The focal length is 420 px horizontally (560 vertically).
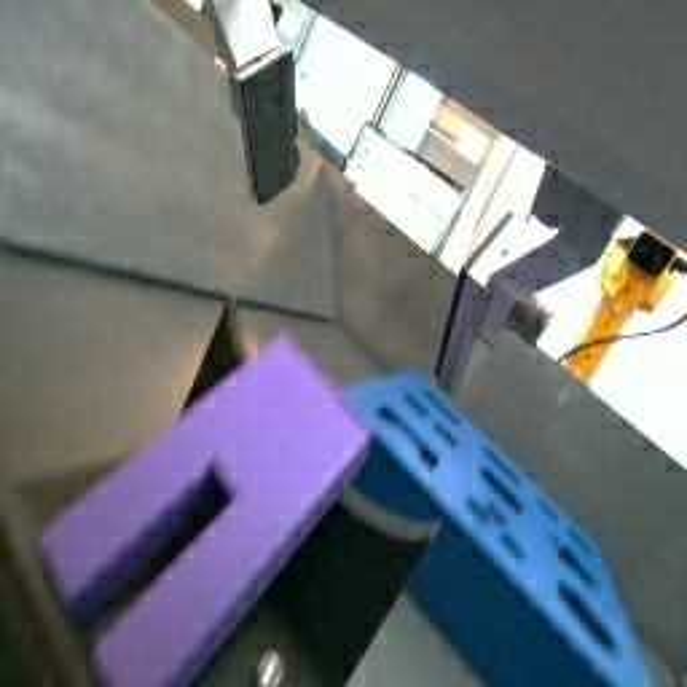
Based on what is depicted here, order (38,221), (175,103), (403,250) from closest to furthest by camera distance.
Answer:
(38,221)
(175,103)
(403,250)

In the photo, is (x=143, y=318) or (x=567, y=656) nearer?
(x=567, y=656)

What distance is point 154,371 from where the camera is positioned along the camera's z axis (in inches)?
10.46

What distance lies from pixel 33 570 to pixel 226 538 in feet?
0.17

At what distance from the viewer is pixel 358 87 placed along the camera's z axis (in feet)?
14.48

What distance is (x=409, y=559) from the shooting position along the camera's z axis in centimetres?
15.4

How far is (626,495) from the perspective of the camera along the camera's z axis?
0.48 meters

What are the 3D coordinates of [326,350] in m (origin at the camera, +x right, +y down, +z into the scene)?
(-0.012, 0.006, 0.515)

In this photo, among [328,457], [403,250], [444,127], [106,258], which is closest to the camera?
[328,457]

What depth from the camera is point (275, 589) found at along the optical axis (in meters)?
0.18

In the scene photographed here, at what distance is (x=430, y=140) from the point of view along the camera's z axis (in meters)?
4.25

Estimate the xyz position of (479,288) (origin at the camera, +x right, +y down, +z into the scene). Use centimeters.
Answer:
(4.0, -1.1, 11.6)

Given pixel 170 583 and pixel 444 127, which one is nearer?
pixel 170 583

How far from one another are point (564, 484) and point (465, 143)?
4.06m

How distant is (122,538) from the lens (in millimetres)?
127

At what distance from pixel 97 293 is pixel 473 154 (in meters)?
4.29

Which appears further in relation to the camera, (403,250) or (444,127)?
(444,127)

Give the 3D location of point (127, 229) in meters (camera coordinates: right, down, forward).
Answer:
(-0.166, -0.068, 0.331)

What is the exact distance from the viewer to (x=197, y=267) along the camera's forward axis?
394 mm

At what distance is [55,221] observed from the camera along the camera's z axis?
0.924 feet

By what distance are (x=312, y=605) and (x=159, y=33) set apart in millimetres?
408

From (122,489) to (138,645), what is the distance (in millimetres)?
37

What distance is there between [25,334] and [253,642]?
0.555 feet
